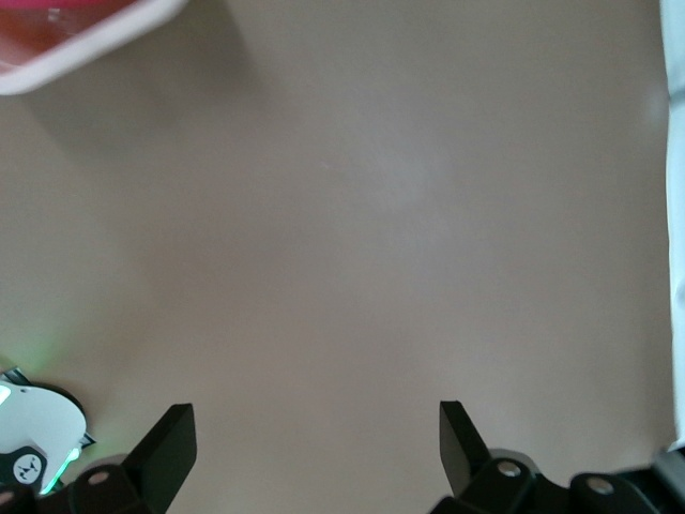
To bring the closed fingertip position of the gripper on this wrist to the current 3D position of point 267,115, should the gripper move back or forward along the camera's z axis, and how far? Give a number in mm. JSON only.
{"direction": "forward", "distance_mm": 319}

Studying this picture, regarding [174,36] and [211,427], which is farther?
[211,427]

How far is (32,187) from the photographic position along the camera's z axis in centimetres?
49.8

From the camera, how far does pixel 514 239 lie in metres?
0.58

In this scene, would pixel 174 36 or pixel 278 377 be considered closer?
pixel 174 36

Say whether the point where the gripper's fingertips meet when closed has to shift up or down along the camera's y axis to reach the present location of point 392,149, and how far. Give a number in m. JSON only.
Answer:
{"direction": "up", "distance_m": 0.195}

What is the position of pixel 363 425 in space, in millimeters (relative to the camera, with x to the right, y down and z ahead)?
(32, 297, 734)

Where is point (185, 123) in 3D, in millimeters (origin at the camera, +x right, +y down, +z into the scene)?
(-186, -157, 480)

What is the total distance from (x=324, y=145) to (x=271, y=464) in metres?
0.59

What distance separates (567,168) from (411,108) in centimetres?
22.9

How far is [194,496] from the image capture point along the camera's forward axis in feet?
2.58

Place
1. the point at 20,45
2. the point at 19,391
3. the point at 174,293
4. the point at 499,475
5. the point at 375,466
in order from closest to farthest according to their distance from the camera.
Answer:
1. the point at 499,475
2. the point at 20,45
3. the point at 174,293
4. the point at 19,391
5. the point at 375,466

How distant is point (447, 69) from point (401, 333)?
0.38 meters

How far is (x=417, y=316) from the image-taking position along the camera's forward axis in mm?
634

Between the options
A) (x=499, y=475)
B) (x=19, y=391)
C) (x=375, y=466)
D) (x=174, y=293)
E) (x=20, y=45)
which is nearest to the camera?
(x=499, y=475)

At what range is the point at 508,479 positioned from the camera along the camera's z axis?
0.325ft

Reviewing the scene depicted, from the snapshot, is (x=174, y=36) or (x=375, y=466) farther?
(x=375, y=466)

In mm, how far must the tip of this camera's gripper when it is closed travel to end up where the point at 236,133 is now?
404

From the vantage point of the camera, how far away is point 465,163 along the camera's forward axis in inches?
20.81

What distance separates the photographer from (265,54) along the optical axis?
1.488 feet

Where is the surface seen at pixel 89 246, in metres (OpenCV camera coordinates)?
(-0.336, -0.016, 0.539)

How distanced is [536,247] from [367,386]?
1.129ft

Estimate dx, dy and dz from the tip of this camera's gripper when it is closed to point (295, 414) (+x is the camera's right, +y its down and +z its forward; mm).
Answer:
(-74, 208, 544)

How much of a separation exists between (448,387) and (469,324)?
13.1 centimetres

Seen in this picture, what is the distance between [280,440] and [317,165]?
498 mm

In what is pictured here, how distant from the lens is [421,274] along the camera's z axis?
59.9 centimetres

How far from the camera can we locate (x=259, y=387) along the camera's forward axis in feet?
2.21
